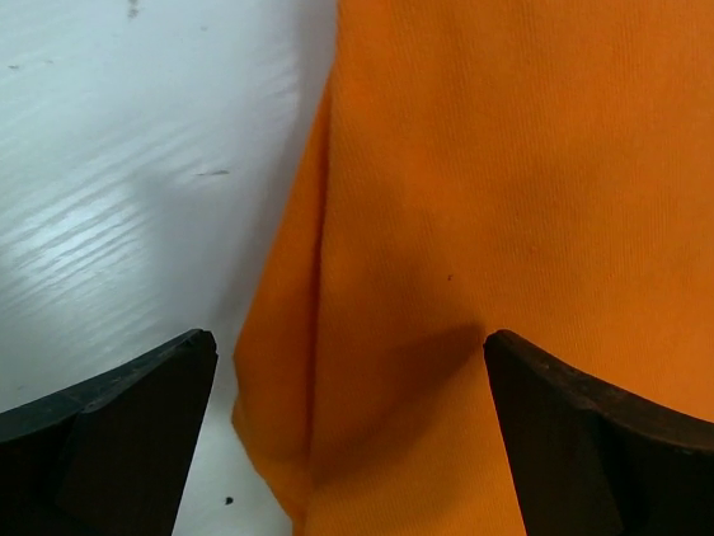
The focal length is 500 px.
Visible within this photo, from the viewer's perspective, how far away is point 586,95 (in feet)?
0.45

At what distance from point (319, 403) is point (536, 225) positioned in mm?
85

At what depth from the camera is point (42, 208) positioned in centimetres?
14.2

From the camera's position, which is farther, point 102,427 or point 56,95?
point 56,95

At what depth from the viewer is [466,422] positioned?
159 mm

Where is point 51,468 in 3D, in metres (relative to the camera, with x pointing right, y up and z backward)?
(-0.046, -0.030, -0.074)

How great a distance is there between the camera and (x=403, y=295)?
148 millimetres

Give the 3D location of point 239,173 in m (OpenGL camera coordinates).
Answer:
(-0.035, 0.028, -0.151)

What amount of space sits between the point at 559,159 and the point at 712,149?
52 millimetres

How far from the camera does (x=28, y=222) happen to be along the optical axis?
0.14 metres

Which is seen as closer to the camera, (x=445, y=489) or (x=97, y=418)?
(x=97, y=418)

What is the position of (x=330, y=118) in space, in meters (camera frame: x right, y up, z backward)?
(-0.007, 0.039, -0.133)

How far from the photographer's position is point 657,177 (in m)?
0.15

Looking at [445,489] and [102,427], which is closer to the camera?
[102,427]

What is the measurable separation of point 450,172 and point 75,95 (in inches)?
4.15

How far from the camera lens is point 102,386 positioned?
0.10m

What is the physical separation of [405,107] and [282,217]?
1.79 inches

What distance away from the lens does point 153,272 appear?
0.502 feet

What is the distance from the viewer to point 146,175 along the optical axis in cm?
14.6

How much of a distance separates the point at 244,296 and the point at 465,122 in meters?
0.09

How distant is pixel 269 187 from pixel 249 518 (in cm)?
12.2
